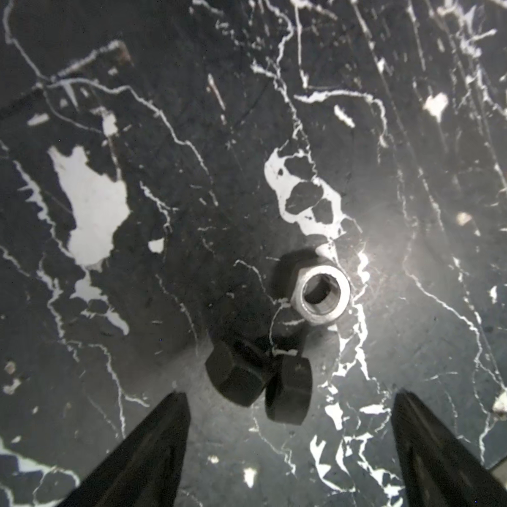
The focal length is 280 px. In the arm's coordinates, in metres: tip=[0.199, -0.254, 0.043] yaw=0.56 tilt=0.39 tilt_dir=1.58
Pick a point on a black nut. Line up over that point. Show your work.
Black nut: pixel (289, 388)
Spot straight below the gripper: (287, 387)
Gap right in the image ≈ 0.001 m
Gap up in the image ≈ -0.001 m
Image right, in the arm's axes = (cos(yaw), sin(yaw)) = (cos(0.56), sin(0.56)) = (0.847, 0.531)
Image up, in the arm's axes = (-sin(yaw), cos(yaw)) = (-0.531, 0.847)
Move = gap right · image right + gap up · image up = 0.001 · (0.847, 0.531) + (-0.001) · (-0.531, 0.847) = (0.001, 0.000) m
Target = tip + move = (0.199, -0.254) + (0.001, 0.000) = (0.200, -0.254) m
Length of the move = √(0.001² + 0.000²) = 0.001 m
Already lined up (within 0.02 m)? 0.001 < 0.02, so yes
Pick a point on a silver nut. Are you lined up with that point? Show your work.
Silver nut: pixel (320, 287)
Spot straight below the gripper: (287, 387)
Gap right in the image ≈ 0.019 m
Gap up in the image ≈ 0.029 m
Image right, in the arm's axes = (cos(yaw), sin(yaw)) = (cos(0.56), sin(0.56)) = (0.847, 0.531)
Image up, in the arm's axes = (-sin(yaw), cos(yaw)) = (-0.531, 0.847)
Move = gap right · image right + gap up · image up = 0.019 · (0.847, 0.531) + 0.029 · (-0.531, 0.847) = (0.001, 0.035) m
Target = tip + move = (0.199, -0.254) + (0.001, 0.035) = (0.200, -0.219) m
Length of the move = √(0.001² + 0.035²) = 0.035 m
Lined up (within 0.02 m)? 0.035 ≥ 0.02, so no
